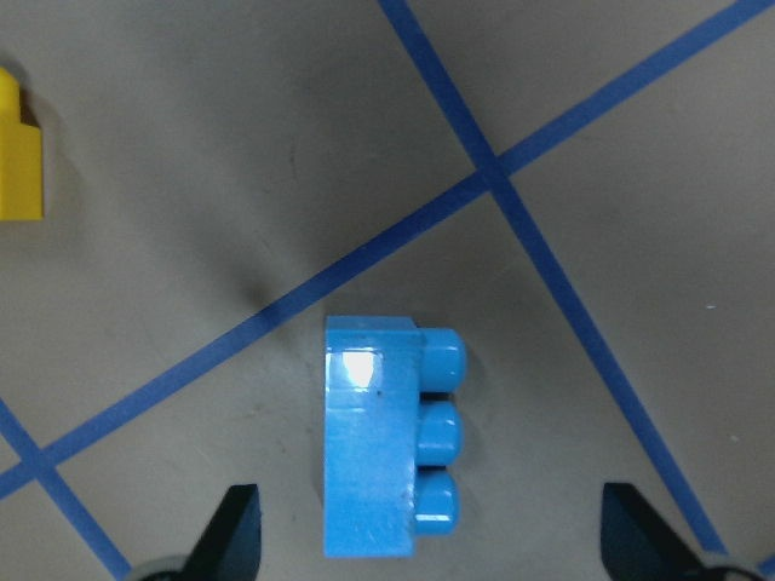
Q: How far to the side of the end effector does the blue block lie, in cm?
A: Left 1.2cm.
